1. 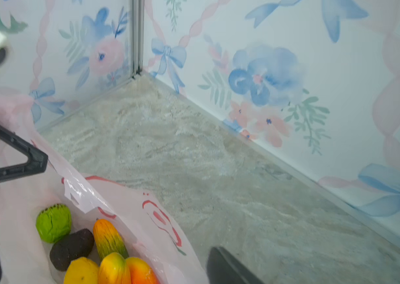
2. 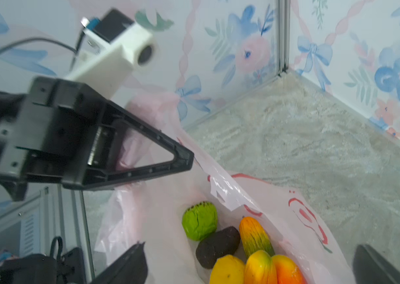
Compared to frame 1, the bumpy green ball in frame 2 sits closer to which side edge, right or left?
right
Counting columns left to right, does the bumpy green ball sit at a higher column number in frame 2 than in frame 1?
yes
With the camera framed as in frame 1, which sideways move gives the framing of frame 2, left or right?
left
